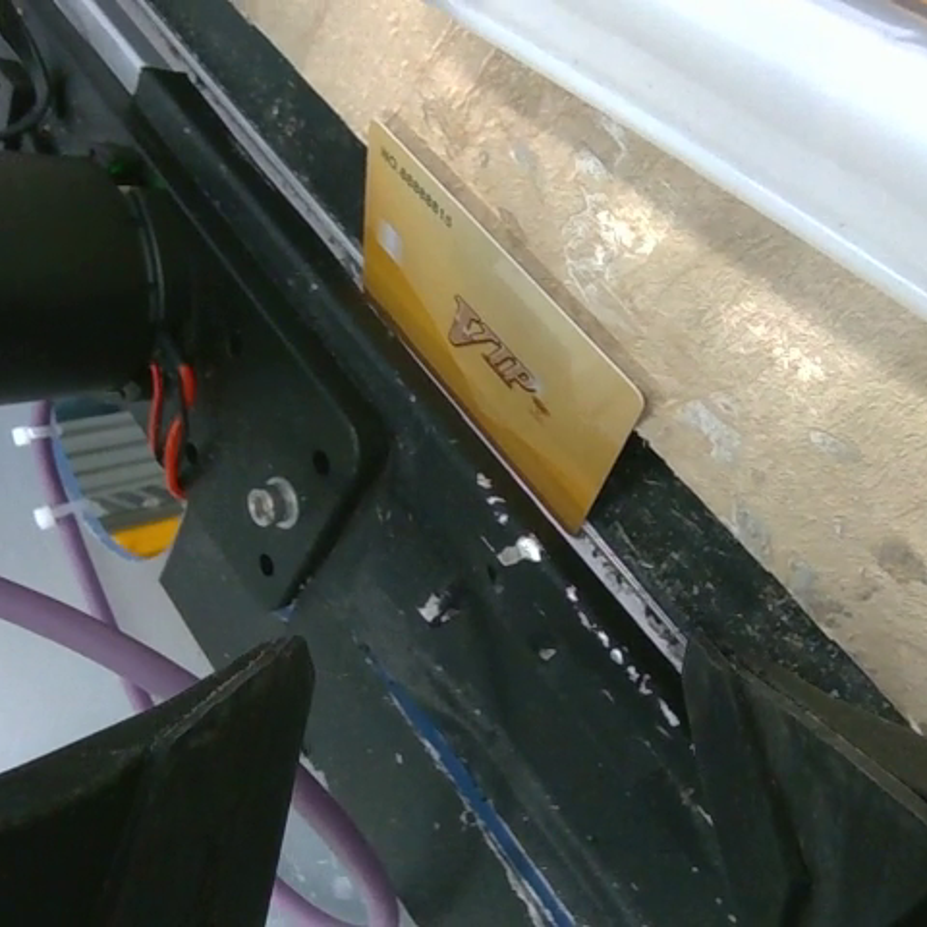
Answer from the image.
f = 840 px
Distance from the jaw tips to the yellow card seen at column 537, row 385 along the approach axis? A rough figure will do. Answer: Approx. 5 centimeters.
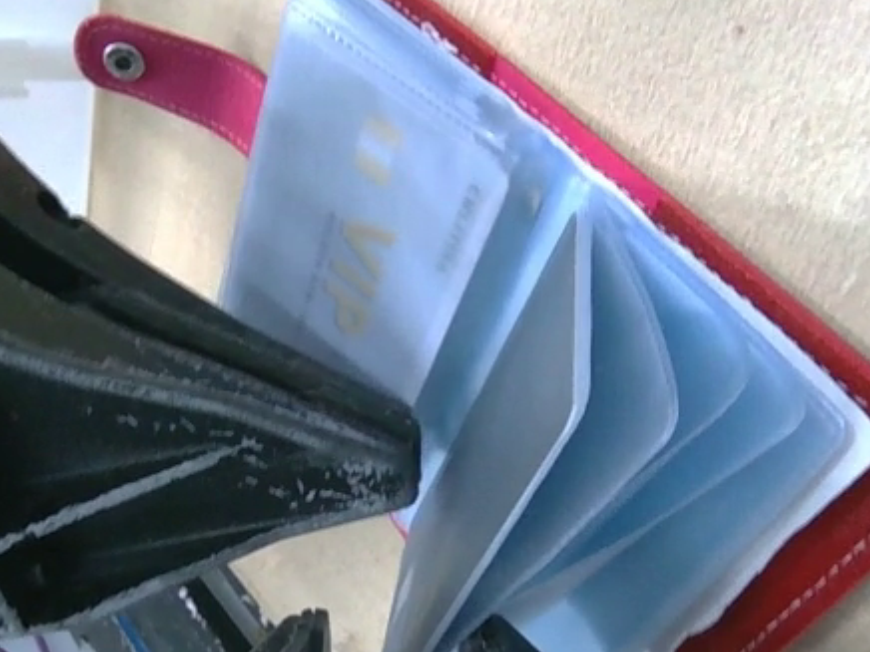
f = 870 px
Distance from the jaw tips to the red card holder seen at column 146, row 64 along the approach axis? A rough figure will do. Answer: Approx. 14 centimeters.
